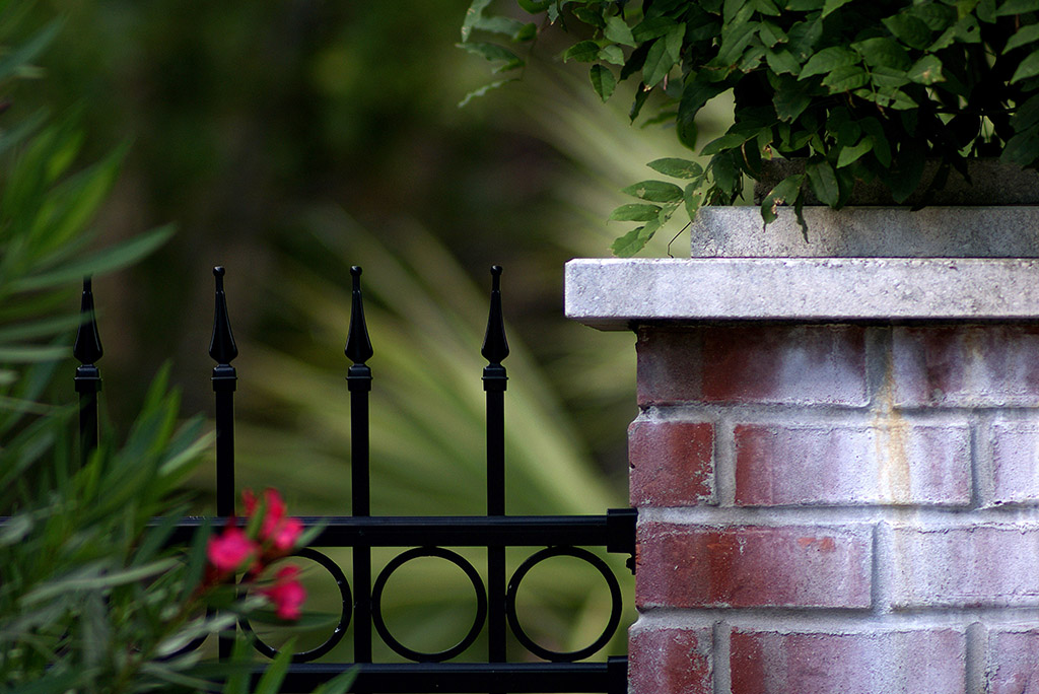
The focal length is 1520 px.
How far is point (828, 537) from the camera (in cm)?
125.9
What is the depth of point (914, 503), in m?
1.257
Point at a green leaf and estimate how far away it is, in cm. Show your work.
Position in the image: (97, 261)
Endpoints: (16, 290), (172, 231)
Span in the image = √((172 - 16)² + (290 - 231)²) = 167 px
True span ≈ 10.8 cm
Distance from the camera = focal length × true span / span in the image = 1520 × 10.8 / 167 = 98.3 cm
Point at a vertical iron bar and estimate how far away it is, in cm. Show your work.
Position in the image: (493, 465)
Endpoints: (496, 265), (496, 661)
Span in the image = 661 - 265 = 396 px
True span ≈ 36.6 cm
Distance from the camera = focal length × true span / span in the image = 1520 × 36.6 / 396 = 140.5 cm
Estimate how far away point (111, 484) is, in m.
1.011
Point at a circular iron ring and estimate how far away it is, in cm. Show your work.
Position in the image: (400, 563)
Endpoints: (373, 622), (482, 586)
Span in the image = √((482 - 373)² + (622 - 586)²) = 115 px
True span ≈ 10.5 cm
Distance from the camera = focal length × true span / span in the image = 1520 × 10.5 / 115 = 138.8 cm
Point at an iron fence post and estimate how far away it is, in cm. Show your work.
Position in the image: (224, 419)
Endpoints: (218, 266), (227, 655)
Span in the image = √((227 - 218)² + (655 - 266)²) = 389 px
True span ≈ 35.9 cm
Distance from the camera = focal length × true span / span in the image = 1520 × 35.9 / 389 = 140.3 cm
